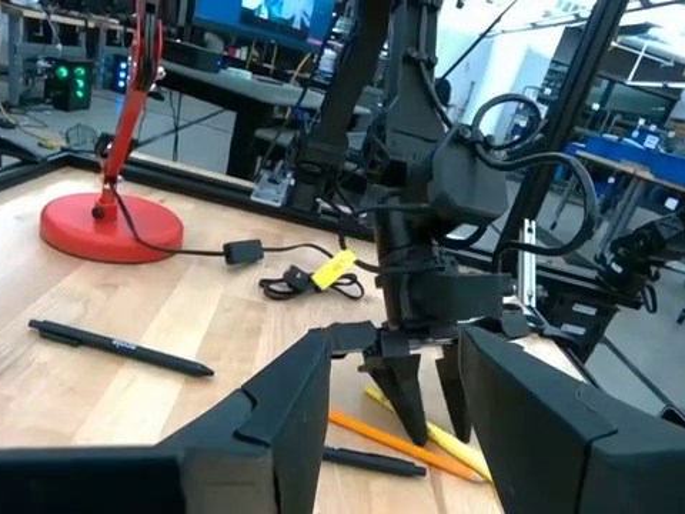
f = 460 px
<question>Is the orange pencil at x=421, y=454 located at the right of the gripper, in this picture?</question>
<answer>yes</answer>
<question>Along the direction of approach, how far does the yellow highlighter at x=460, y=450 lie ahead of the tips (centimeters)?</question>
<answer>18.8 cm</answer>
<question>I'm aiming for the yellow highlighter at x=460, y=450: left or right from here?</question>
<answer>right</answer>
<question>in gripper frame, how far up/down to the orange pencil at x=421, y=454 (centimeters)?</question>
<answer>19.9 cm down</answer>
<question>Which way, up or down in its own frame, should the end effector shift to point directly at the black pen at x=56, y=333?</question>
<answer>down</answer>
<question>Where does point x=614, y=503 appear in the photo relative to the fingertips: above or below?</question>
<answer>below</answer>
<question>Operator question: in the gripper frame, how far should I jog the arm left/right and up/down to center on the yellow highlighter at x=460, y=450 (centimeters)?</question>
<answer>7.6 cm to the right and 20.3 cm down</answer>
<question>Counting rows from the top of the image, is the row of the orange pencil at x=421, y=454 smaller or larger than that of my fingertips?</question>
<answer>larger</answer>
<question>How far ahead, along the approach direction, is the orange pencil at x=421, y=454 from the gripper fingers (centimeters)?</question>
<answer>18.0 cm</answer>
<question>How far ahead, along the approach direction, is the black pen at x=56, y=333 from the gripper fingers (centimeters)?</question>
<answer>21.9 cm</answer>
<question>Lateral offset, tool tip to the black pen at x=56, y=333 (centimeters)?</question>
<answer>23.8 cm to the left</answer>
